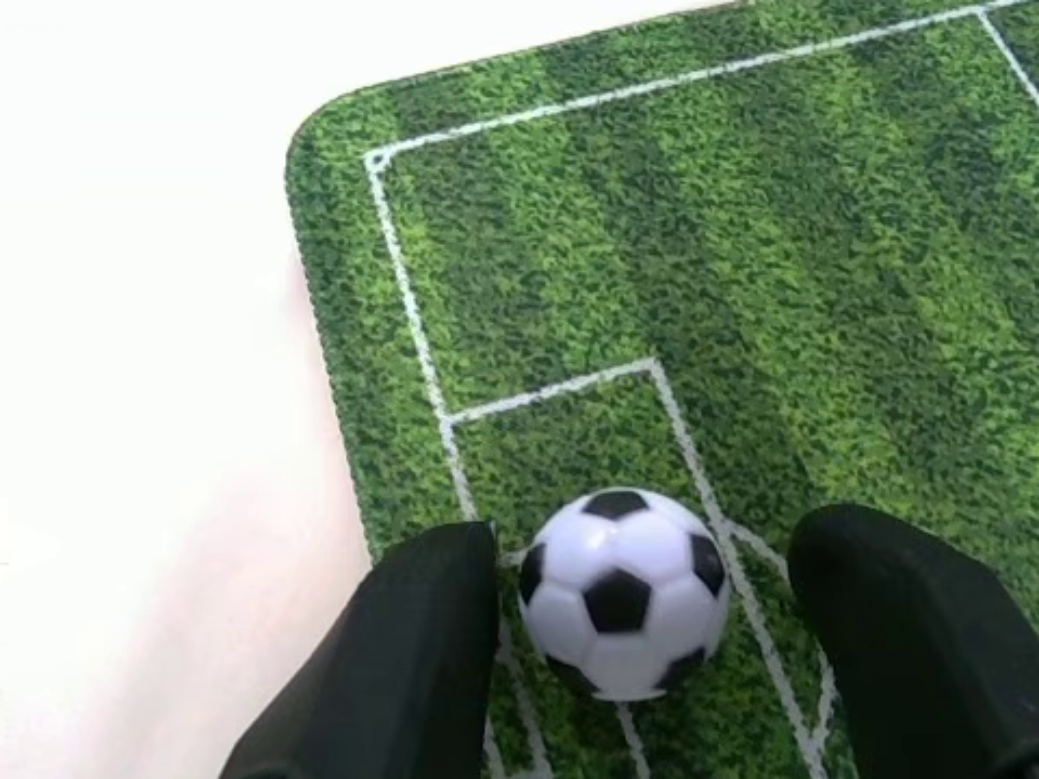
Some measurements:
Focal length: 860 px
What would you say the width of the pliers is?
I'd need a view that shows the pliers, and this one doesn't.
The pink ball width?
I can't find the pink ball in this picture.
